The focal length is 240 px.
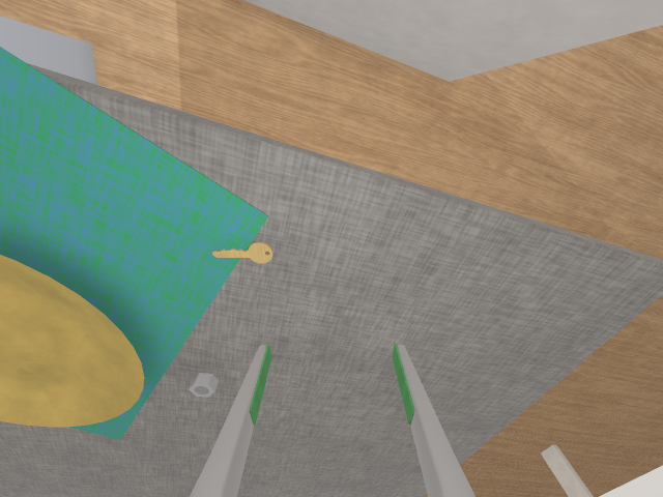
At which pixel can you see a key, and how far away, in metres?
(252, 253), 0.211 metres

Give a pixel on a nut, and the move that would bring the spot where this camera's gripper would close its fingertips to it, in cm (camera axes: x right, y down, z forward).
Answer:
(205, 381), offset (-14.7, 10.0, 15.2)

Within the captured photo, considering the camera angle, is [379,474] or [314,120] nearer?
[379,474]

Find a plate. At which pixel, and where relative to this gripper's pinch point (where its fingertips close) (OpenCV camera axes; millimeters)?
(60, 354), offset (-292, 59, 130)

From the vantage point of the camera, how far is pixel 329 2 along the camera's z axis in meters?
0.566

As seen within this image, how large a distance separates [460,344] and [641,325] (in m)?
2.166

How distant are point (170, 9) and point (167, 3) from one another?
0.048 ft

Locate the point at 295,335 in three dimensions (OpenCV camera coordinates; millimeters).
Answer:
(-39, 96, 267)

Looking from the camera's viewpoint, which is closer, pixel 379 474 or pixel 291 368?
pixel 291 368

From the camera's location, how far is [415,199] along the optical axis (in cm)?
19.7

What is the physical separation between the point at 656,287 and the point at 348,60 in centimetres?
92.3

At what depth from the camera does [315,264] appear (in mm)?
223

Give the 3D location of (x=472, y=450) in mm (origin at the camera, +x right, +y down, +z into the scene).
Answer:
(241, 345, 414)

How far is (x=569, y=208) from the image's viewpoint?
3.623 ft

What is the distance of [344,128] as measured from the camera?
917mm

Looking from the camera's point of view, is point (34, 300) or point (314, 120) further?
point (314, 120)

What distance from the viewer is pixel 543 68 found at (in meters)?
0.847

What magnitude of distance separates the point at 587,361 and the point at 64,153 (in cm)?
257.1

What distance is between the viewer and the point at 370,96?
2.855ft

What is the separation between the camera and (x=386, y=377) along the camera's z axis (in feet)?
1.011
